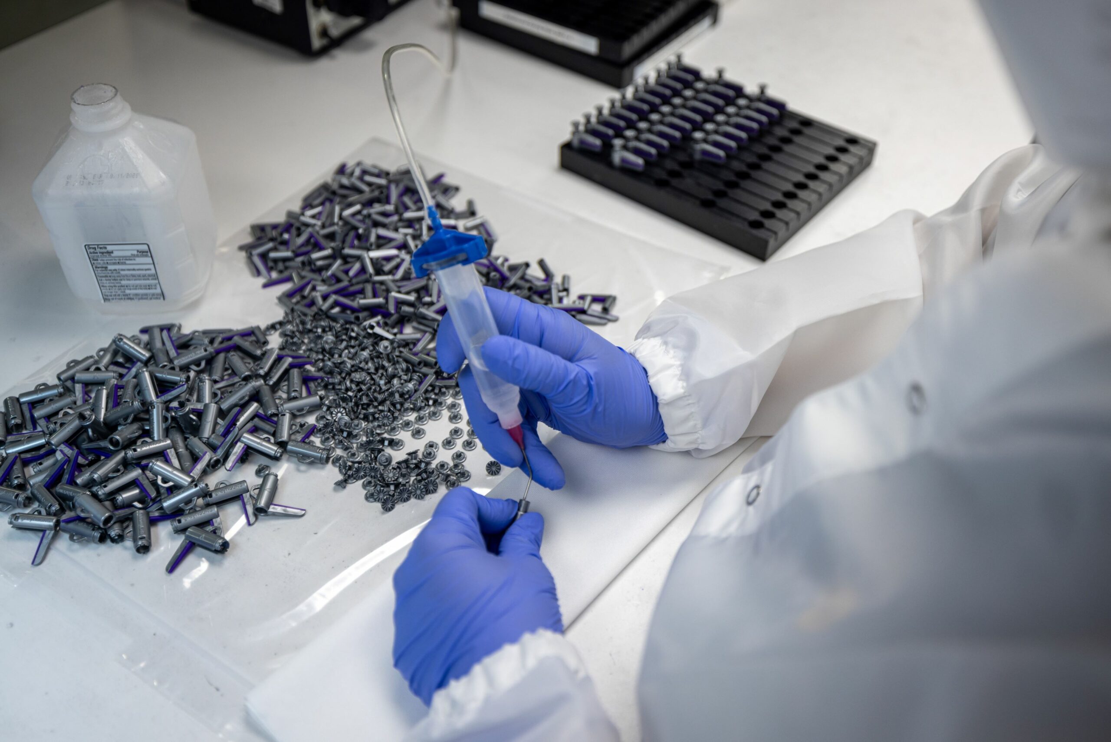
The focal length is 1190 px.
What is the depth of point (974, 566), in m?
0.483
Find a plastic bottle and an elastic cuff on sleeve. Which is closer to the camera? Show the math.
Plastic bottle: at (128, 208), depth ≈ 79.4 cm
Elastic cuff on sleeve: at (498, 677), depth ≈ 56.8 cm
Compare the depths: 56.8 < 79.4
Closer to the camera: elastic cuff on sleeve
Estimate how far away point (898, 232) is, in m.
0.719
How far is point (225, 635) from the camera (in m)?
0.675
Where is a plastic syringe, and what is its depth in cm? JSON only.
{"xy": [468, 314], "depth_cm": 65.0}
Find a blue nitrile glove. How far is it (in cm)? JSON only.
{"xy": [553, 384], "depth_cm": 66.7}
